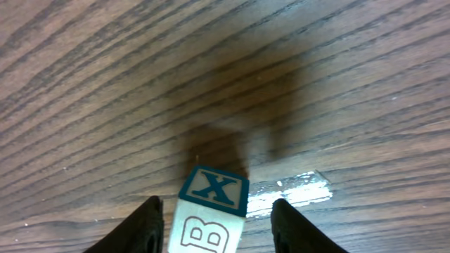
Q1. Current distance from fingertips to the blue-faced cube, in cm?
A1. 0.7 cm

